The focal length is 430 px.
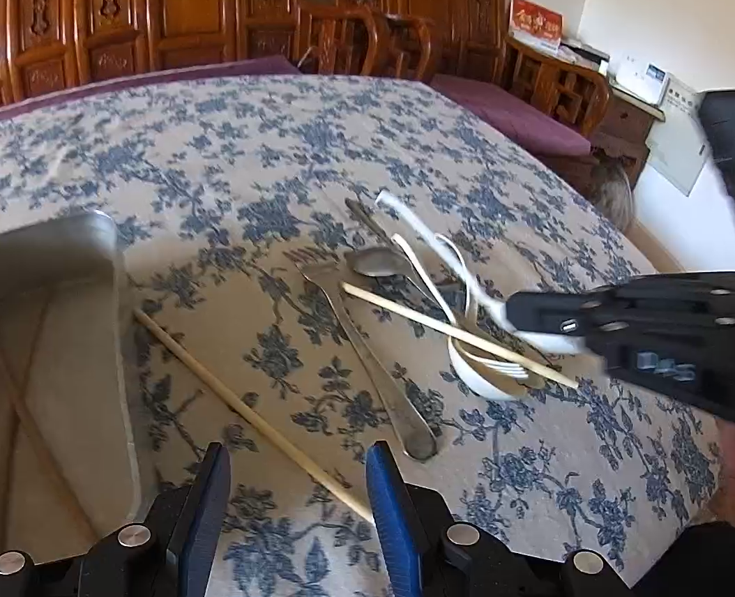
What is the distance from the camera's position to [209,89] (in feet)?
1.912

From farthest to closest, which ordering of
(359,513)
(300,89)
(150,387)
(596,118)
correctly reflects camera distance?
(596,118), (300,89), (150,387), (359,513)

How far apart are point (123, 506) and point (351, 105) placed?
590 mm

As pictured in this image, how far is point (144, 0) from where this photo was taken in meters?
0.922

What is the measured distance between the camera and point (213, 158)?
1.329ft

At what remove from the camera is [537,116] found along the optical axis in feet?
3.914

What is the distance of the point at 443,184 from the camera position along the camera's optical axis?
44.4 cm

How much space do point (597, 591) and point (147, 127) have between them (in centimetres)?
57.1

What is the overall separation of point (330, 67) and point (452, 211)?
2.673ft

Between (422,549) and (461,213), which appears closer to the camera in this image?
(422,549)

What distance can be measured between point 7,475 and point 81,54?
1.304 metres

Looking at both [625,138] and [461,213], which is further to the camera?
[625,138]

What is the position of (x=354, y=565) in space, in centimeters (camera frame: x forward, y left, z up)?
(16.2, 0.2, -11.6)

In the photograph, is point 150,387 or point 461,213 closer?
point 150,387

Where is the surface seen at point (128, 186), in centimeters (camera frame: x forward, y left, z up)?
(34.8, 21.8, 11.1)

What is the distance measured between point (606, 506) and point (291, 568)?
0.185m

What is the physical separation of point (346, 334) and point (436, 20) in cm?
151.8

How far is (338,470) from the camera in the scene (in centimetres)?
19.6

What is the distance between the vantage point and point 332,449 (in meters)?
0.204

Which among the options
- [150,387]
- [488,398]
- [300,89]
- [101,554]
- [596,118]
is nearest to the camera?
[101,554]

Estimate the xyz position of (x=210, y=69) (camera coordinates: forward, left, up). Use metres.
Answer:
(1.061, 0.421, 0.681)

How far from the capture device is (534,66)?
1.349m

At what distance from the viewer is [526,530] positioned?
189 mm
